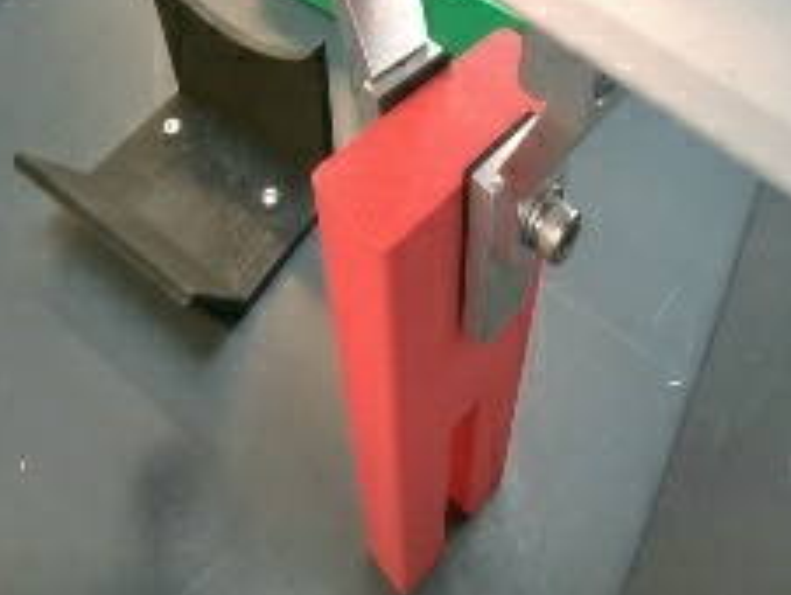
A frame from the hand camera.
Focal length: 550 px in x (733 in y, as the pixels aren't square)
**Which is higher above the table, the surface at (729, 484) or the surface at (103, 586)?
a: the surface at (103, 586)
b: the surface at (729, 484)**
b: the surface at (729, 484)

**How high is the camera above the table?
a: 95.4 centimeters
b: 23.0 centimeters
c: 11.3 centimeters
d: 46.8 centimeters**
b: 23.0 centimeters

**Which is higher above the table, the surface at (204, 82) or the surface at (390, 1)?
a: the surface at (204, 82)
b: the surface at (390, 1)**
b: the surface at (390, 1)

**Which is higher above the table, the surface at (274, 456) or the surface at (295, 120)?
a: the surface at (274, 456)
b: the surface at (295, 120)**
b: the surface at (295, 120)

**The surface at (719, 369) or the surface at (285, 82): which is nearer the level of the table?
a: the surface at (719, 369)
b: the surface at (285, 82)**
a: the surface at (719, 369)

